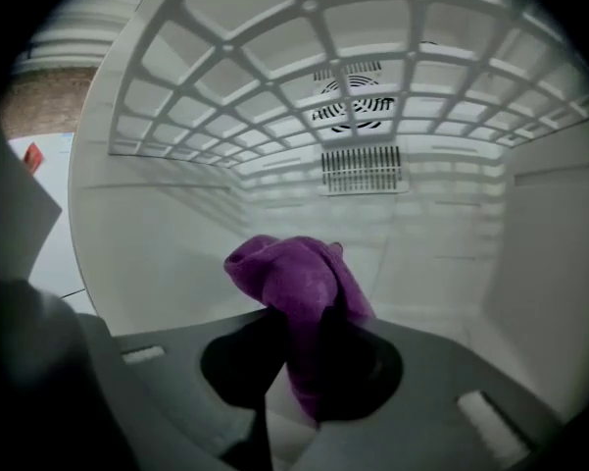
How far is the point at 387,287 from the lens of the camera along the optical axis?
148 millimetres

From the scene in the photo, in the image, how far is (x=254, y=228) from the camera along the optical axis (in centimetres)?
22.1

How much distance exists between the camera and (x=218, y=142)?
11.7cm

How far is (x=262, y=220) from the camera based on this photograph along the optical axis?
212 mm

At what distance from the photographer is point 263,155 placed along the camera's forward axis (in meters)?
0.164

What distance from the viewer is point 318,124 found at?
0.104 meters

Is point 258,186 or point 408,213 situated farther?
point 258,186

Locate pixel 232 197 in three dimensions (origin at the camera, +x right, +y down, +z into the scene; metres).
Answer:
(-0.091, -0.056, 0.208)

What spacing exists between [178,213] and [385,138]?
23.9 cm

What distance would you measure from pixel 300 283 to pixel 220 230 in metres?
0.153

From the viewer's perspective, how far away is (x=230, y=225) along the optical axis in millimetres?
207

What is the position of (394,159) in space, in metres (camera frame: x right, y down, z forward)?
(0.104, -0.080, 0.127)

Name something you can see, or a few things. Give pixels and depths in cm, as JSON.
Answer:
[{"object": "purple cloth", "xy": [296, 282], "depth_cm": 8.8}, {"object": "vent", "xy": [358, 171], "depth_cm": 14.8}]

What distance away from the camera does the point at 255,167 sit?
0.201 metres

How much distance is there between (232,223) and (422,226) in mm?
241

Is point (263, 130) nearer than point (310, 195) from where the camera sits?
Yes

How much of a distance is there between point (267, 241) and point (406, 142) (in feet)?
0.564

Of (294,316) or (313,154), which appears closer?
(294,316)
